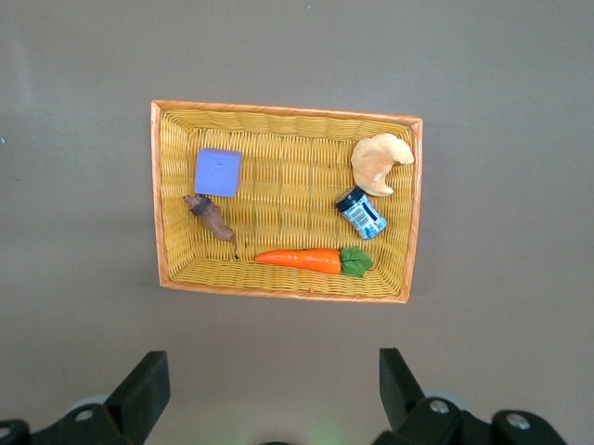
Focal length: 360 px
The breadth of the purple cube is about 6 cm.
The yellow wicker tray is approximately 39 cm in width.
